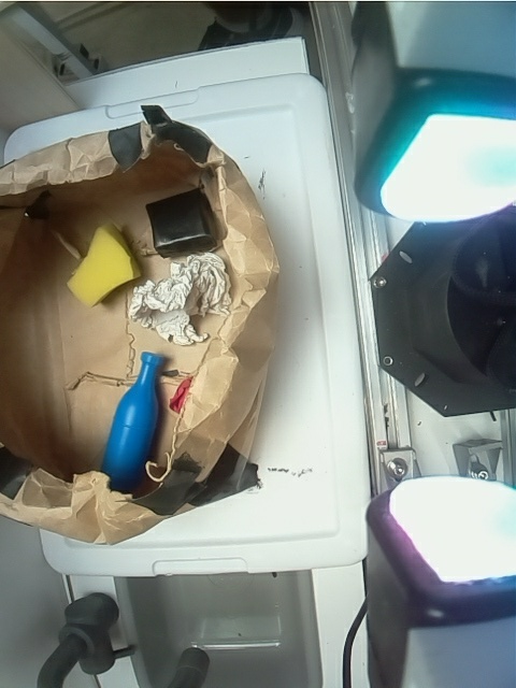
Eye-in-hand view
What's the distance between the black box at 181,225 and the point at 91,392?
about 15.7 cm
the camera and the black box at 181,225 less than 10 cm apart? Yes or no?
no
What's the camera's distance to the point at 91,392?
about 29.5 cm
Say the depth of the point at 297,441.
about 28.3 cm
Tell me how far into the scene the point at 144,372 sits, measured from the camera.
about 27.5 cm
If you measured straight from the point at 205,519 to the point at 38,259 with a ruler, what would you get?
about 25.6 cm
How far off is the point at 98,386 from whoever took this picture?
about 29.5 cm
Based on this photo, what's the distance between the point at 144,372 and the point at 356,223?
about 20.4 cm
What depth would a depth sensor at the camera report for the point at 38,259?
about 28.2 cm
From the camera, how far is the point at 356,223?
about 27.9 cm
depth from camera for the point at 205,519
about 29.0 cm
